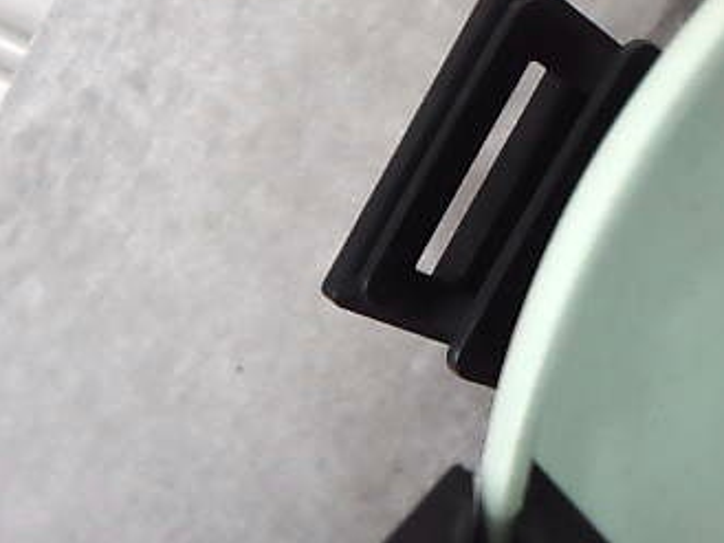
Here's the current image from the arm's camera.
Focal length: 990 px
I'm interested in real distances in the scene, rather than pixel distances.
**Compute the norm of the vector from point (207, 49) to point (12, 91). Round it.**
21 cm

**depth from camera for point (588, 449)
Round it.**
13 cm

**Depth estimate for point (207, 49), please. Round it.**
55 cm

